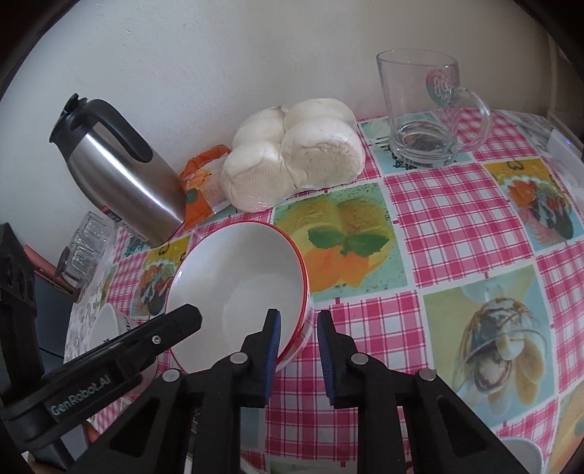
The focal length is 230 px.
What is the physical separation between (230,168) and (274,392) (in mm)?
198

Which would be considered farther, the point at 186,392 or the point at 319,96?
the point at 319,96

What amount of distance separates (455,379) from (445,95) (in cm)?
21.9

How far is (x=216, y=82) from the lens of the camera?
0.245 metres

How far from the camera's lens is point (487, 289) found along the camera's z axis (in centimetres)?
12.1

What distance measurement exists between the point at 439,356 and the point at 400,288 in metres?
0.059

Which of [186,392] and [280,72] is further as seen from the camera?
[280,72]

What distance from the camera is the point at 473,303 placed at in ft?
0.400

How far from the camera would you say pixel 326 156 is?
18.3 cm

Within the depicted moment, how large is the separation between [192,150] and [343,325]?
0.382m

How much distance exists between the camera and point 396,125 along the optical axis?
184mm

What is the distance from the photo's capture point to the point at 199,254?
0.166 m

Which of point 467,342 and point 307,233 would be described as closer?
point 467,342

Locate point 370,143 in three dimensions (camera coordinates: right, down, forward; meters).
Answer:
(0.092, -0.140, 0.241)

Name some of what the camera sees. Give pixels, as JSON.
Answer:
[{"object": "ribbed glass", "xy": [84, 252]}]

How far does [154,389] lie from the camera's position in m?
0.055

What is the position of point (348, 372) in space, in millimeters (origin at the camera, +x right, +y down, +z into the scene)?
(20, 44, 75)

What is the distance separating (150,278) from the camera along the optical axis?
0.280m
